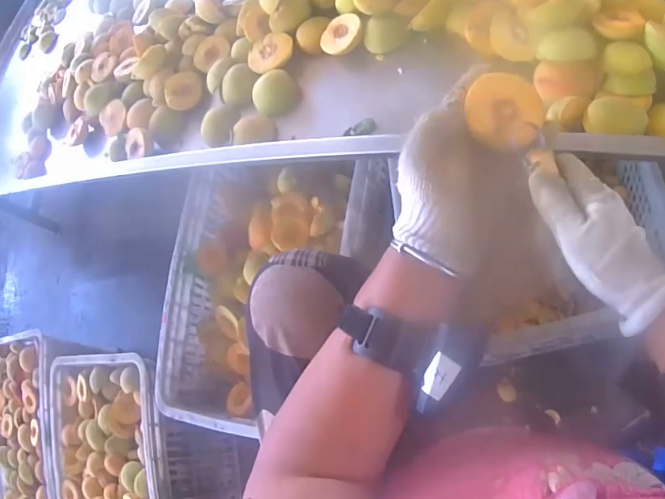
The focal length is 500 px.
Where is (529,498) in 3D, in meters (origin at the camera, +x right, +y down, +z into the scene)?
(0.108, 0.149, 0.249)

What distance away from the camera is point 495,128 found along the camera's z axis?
368 millimetres

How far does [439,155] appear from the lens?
14.06 inches

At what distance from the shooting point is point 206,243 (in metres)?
0.908

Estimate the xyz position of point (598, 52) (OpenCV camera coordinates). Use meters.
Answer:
(0.254, -0.206, 0.419)

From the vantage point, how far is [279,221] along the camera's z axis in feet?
2.480

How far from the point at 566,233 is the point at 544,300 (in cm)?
35.5

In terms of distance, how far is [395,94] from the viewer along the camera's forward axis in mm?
573

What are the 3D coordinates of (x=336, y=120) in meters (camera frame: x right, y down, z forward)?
(0.000, -0.157, 0.598)

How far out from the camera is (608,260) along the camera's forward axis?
0.286 metres

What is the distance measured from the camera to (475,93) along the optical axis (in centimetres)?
37.2

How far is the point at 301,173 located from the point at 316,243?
0.146 m

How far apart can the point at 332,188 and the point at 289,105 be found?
0.711 ft

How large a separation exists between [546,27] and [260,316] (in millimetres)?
403

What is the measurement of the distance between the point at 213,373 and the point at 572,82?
729mm

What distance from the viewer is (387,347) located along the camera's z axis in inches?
13.72

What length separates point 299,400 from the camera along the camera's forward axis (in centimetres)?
34.1
